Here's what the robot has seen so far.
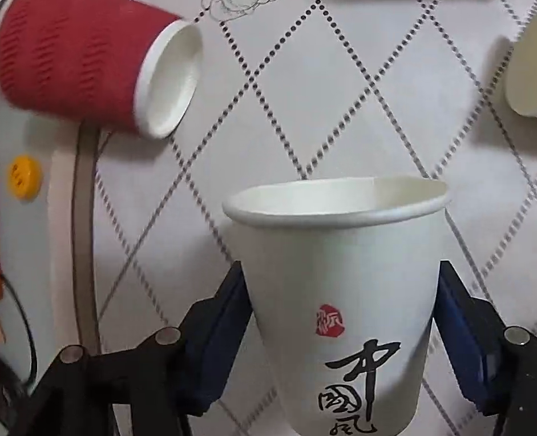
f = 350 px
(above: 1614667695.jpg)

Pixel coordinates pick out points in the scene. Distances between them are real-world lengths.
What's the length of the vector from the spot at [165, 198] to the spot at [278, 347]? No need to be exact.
roughly 13 cm

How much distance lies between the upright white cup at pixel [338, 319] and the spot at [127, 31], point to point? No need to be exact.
roughly 15 cm

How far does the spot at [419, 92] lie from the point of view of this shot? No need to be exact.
roughly 17 cm

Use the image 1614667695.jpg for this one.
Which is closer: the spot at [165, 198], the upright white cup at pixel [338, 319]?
the upright white cup at pixel [338, 319]

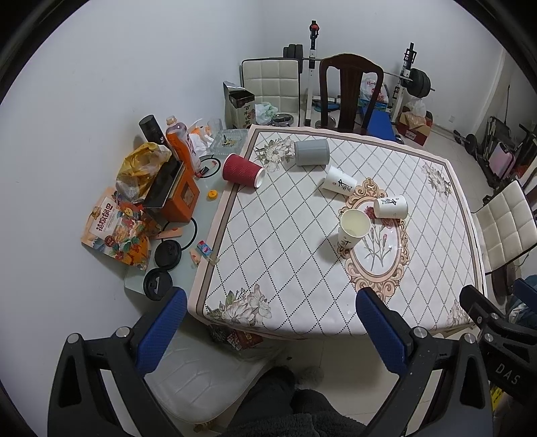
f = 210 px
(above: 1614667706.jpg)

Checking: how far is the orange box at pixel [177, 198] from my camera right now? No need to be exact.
roughly 51 cm

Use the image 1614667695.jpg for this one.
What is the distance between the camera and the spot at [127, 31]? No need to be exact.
roughly 14 cm

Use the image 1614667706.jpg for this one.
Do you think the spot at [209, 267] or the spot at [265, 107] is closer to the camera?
the spot at [209, 267]

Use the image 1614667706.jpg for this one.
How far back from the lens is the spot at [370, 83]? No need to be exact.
roughly 155 cm

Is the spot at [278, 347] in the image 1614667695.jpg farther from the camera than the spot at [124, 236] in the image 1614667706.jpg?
no

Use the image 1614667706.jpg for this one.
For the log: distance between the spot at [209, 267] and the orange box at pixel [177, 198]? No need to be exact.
roughly 20 cm

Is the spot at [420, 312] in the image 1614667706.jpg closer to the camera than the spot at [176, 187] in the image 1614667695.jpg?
no

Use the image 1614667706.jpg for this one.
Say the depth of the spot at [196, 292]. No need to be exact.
roughly 48 cm

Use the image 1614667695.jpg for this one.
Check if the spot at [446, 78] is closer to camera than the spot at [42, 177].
yes

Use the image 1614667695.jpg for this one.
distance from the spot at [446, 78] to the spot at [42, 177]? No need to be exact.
roughly 28 cm

